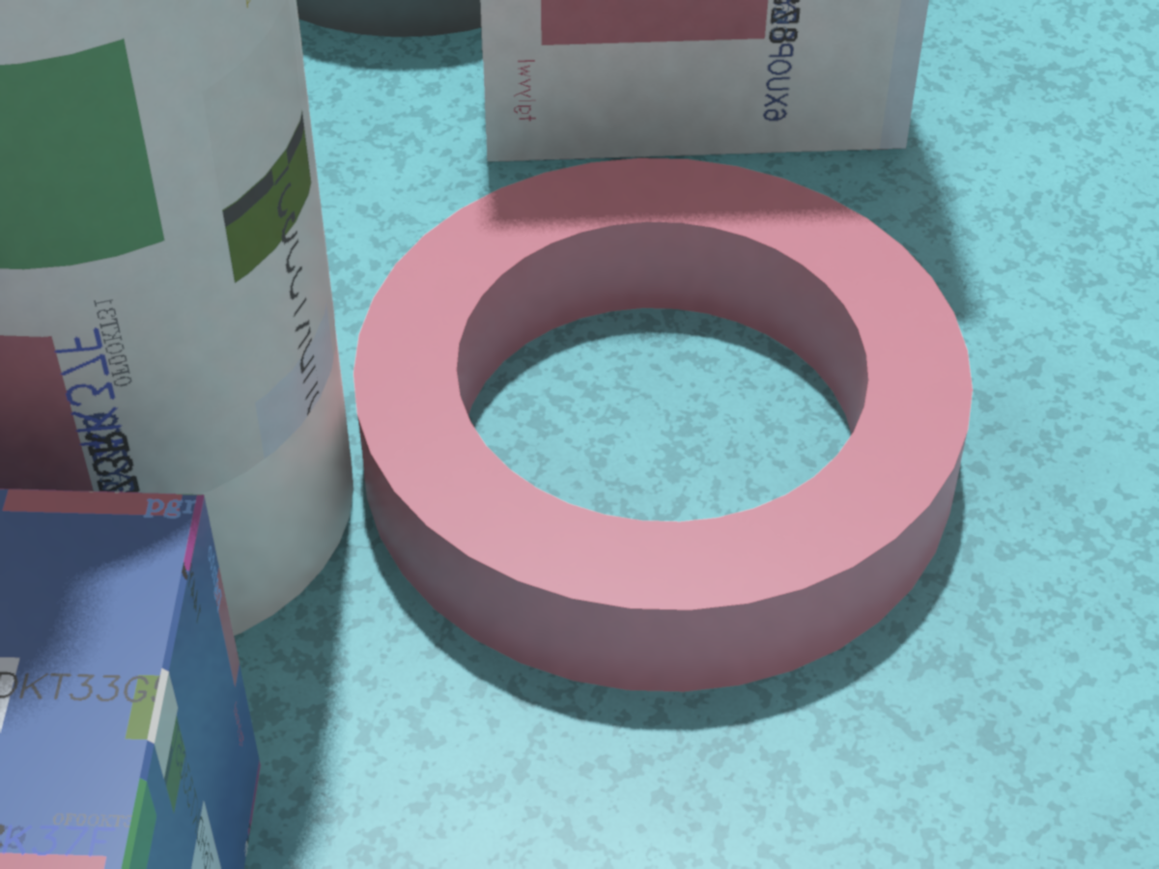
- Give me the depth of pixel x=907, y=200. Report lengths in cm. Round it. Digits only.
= 45
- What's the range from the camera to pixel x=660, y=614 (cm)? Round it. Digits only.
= 35
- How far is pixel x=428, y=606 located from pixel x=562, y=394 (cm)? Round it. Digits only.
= 6
